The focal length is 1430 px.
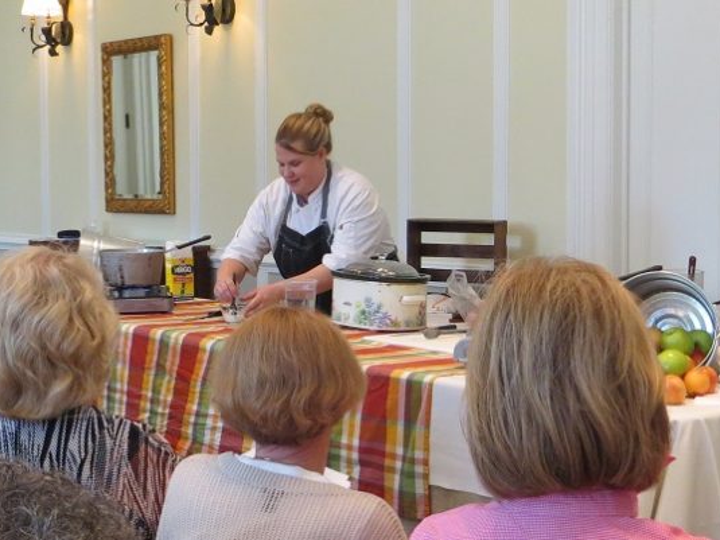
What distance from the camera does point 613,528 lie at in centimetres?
175

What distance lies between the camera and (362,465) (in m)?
3.19

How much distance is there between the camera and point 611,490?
1.76 metres

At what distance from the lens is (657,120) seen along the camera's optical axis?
5143 millimetres

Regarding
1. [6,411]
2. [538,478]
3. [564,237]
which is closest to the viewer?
[538,478]

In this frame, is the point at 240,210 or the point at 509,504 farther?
the point at 240,210

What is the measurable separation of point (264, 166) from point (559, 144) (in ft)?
5.88

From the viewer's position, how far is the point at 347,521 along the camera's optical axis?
1941mm

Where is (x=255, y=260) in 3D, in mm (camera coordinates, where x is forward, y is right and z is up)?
(4872, -356, 32)

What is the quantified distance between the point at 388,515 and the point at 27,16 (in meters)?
6.60

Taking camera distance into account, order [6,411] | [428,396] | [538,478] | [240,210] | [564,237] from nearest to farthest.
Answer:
[538,478]
[6,411]
[428,396]
[564,237]
[240,210]

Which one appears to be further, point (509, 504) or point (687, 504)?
point (687, 504)

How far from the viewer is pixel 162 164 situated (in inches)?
289

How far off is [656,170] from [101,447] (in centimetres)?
332

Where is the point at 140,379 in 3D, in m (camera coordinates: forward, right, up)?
(3.94, -0.60, -0.30)

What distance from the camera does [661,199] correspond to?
5.18 metres

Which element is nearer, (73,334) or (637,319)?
(637,319)

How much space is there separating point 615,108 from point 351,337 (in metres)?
1.94

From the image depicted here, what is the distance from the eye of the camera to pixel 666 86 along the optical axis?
5.10 metres

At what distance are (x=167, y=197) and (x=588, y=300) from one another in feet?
18.9

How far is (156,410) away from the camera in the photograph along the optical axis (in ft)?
12.8

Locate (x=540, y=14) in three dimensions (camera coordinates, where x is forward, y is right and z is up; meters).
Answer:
(5.38, 0.68, 0.96)

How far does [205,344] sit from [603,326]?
204cm
